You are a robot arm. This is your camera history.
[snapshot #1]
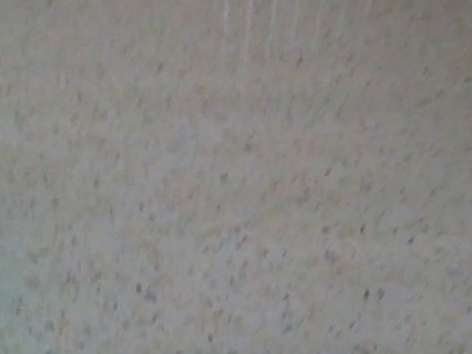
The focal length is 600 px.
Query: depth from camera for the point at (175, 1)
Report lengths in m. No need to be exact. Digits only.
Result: 0.43
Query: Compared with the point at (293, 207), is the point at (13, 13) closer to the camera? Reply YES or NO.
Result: NO
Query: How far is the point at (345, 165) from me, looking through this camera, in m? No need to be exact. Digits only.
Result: 0.32
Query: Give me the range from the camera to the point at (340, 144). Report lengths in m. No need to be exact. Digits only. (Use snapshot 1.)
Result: 0.34
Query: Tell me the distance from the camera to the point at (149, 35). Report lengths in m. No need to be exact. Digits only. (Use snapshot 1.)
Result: 0.40
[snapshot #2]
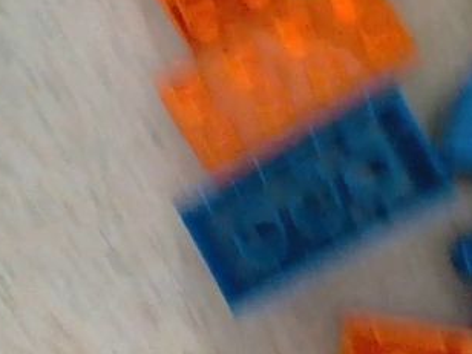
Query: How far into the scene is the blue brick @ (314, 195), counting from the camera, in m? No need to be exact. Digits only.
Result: 0.15
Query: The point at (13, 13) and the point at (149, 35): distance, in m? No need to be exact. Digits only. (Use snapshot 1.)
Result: 0.09
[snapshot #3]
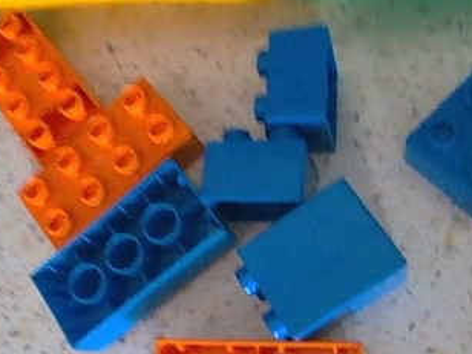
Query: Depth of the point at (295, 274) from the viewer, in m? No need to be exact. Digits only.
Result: 0.17
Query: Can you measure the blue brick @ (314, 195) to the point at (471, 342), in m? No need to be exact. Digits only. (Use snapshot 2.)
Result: 0.05
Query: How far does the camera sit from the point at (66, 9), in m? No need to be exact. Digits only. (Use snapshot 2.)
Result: 0.19
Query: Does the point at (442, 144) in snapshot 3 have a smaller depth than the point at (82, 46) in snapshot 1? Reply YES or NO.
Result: YES
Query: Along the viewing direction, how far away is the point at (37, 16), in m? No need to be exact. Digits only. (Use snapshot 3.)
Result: 0.26
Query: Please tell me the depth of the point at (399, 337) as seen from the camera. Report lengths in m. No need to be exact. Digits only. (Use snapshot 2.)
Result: 0.15
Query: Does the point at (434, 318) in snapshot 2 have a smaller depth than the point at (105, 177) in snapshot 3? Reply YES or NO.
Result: YES
